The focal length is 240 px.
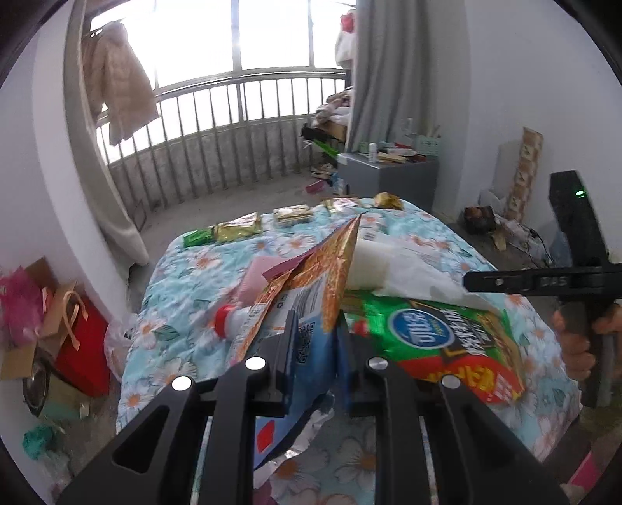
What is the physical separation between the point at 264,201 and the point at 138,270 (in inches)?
42.01

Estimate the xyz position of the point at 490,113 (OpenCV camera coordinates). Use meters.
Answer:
(1.211, -1.002, 1.032)

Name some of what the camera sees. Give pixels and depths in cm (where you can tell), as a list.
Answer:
- red cap (225, 322): 24.3 cm
- grey cabinet (388, 175): 110.9 cm
- floral-covered table (186, 280): 34.4 cm
- orange-and-blue snack bag (322, 267)
- red bag (81, 342)

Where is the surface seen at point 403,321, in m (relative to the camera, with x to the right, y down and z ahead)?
(0.078, 0.050, 0.187)

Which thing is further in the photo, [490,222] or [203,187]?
[203,187]

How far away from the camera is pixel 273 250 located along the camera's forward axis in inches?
15.47

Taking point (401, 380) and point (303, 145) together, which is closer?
point (401, 380)

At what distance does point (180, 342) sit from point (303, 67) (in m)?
2.558

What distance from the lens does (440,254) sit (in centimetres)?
36.6

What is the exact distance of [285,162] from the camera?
87.87 inches

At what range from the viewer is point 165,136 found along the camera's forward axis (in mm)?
1584

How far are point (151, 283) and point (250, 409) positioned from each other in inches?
15.64

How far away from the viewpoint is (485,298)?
0.279 meters

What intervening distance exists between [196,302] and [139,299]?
1.027 metres

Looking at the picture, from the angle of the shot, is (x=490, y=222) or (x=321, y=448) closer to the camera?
(x=321, y=448)

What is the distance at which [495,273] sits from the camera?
0.161 metres

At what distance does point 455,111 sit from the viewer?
42.05 inches

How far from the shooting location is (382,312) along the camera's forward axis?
0.202 m
